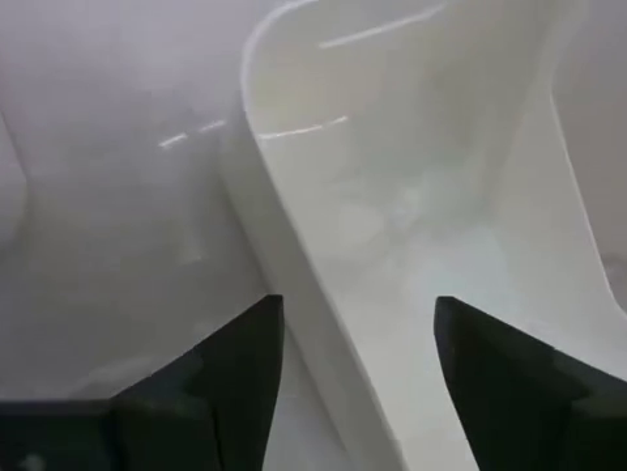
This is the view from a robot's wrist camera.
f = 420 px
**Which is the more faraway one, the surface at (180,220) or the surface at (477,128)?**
the surface at (477,128)

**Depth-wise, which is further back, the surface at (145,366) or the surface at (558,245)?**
the surface at (558,245)

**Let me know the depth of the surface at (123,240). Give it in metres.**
about 0.164 metres

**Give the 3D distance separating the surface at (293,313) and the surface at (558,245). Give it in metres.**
about 0.159 metres

